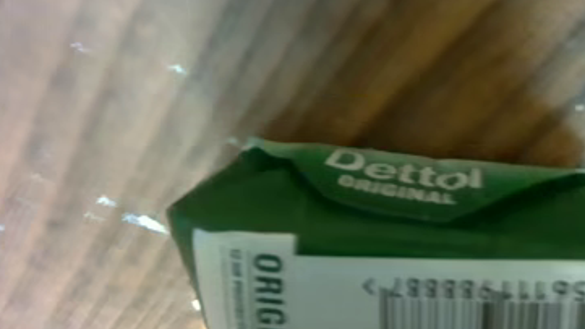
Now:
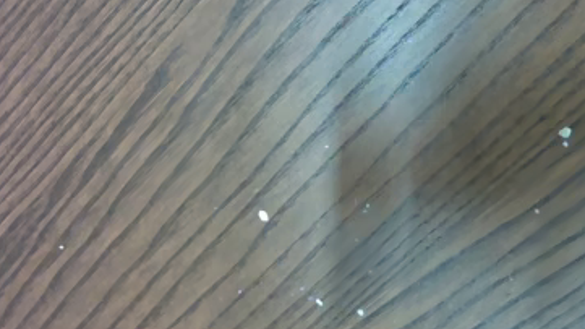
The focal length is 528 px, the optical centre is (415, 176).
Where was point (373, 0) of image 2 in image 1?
out of view
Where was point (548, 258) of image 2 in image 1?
out of view
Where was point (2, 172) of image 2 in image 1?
out of view
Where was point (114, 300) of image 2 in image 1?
out of view
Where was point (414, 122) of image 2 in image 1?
out of view
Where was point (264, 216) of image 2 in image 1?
out of view
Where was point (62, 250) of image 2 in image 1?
out of view
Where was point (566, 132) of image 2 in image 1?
out of view
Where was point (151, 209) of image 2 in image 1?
out of view
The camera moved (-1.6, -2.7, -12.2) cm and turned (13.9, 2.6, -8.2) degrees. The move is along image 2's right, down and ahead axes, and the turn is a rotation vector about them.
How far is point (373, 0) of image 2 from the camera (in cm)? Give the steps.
Match in image 1: out of view, so can't triangulate
Depth by eye ~ 18.2 cm
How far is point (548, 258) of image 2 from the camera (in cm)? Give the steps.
Match in image 1: out of view, so can't triangulate
Depth by eye ~ 19.6 cm
